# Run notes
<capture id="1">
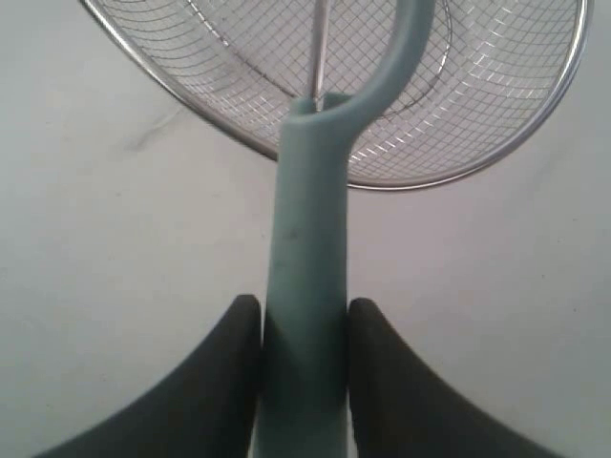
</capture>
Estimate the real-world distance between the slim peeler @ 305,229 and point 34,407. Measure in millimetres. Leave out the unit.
236

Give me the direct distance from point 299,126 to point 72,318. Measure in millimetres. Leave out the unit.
212

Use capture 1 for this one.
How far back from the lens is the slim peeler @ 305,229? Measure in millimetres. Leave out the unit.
111

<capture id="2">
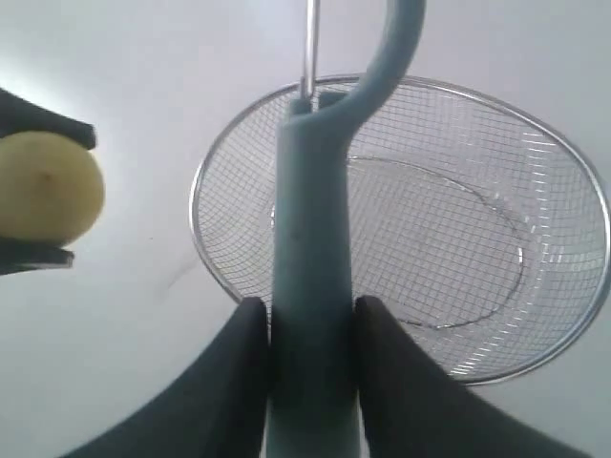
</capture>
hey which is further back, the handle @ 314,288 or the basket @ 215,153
basket

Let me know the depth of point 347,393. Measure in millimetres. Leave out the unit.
105

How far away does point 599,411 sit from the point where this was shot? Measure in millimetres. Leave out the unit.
290

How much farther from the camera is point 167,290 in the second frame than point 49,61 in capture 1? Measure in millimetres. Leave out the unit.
167

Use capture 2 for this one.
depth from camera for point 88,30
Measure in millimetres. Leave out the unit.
668

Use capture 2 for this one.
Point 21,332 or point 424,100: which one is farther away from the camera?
point 21,332

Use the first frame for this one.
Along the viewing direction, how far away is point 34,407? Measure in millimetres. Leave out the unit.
261

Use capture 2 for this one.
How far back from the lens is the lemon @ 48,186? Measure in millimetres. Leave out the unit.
203

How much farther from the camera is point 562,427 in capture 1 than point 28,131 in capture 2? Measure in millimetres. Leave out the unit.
61

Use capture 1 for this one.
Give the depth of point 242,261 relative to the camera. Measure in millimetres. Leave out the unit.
270

